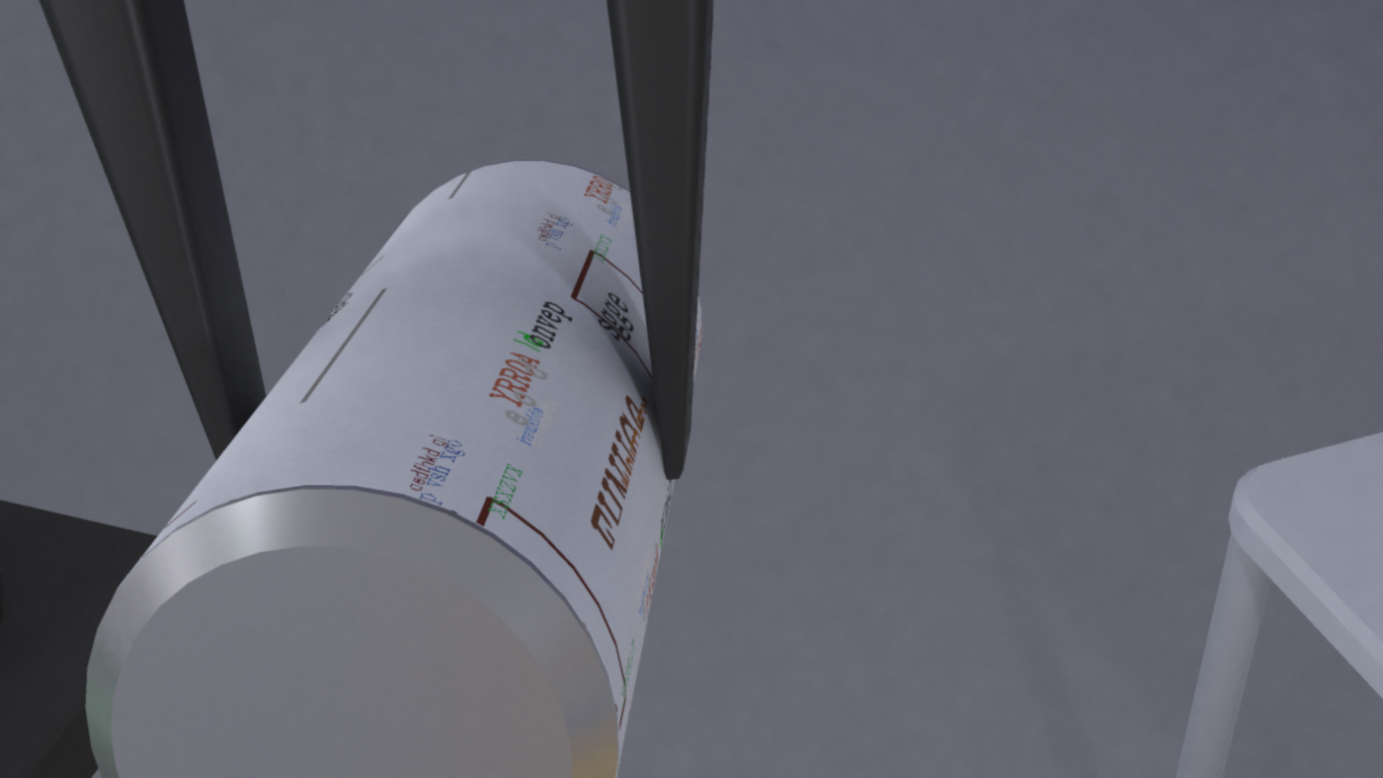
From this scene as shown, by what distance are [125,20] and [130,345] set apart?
185.7 centimetres

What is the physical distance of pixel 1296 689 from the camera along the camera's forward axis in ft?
5.199

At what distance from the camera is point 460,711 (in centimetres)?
17.7

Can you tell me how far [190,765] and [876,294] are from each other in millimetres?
1910

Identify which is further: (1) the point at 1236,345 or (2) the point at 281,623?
(1) the point at 1236,345

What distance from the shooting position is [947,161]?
2306 mm

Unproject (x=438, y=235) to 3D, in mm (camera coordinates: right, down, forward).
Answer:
(-35, -21, 256)

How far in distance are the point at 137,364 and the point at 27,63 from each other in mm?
763

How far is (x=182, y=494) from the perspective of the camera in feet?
5.890

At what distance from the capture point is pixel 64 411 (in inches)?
74.85

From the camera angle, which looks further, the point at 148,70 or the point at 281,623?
the point at 148,70

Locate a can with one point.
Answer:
[418, 520]

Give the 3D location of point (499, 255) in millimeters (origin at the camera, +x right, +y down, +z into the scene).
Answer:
(-25, -18, 244)

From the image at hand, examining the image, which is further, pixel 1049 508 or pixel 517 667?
pixel 1049 508

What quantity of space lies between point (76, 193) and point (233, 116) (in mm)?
245

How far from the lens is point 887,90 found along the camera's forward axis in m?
2.457

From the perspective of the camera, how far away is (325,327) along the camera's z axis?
23.6 centimetres

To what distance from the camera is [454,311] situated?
222mm
